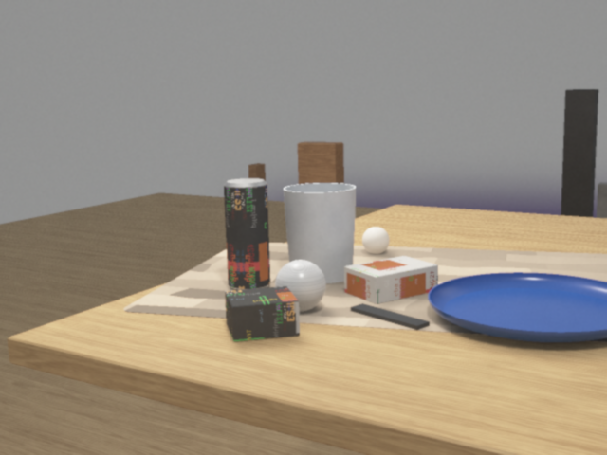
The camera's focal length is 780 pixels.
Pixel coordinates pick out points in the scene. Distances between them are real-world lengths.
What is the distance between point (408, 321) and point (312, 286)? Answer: about 0.110 metres
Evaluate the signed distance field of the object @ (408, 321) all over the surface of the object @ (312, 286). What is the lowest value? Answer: about 0.032 metres
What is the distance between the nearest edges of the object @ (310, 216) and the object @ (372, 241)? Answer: about 0.087 metres
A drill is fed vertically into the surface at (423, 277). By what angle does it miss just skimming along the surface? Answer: about 0 degrees
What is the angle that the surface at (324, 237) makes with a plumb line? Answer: about 3 degrees
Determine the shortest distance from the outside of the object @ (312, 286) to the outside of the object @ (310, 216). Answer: about 0.084 metres
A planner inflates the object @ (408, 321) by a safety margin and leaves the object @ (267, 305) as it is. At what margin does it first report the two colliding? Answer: about 0.072 metres
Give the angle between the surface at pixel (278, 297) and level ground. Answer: about 0 degrees
